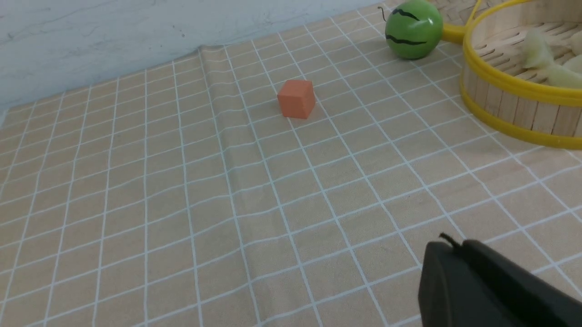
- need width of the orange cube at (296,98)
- To fit around the orange cube at (296,98), the fingers should spread 49 millimeters.
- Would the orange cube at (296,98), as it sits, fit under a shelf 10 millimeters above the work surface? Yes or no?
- no
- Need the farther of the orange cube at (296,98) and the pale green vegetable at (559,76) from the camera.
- Between the orange cube at (296,98) and the pale green vegetable at (559,76), the object deeper in the scene is the orange cube.
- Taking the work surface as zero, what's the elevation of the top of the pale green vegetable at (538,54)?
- Measured up from the work surface, the highest point of the pale green vegetable at (538,54) is at 48 millimeters.
